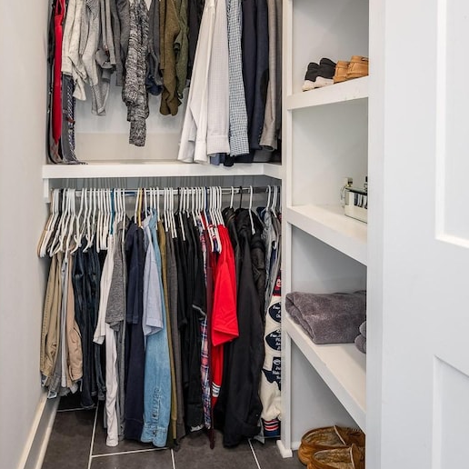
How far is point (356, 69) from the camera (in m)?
1.204
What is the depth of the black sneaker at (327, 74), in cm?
154.8
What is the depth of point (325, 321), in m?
1.512
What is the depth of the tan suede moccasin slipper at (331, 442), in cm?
170.5
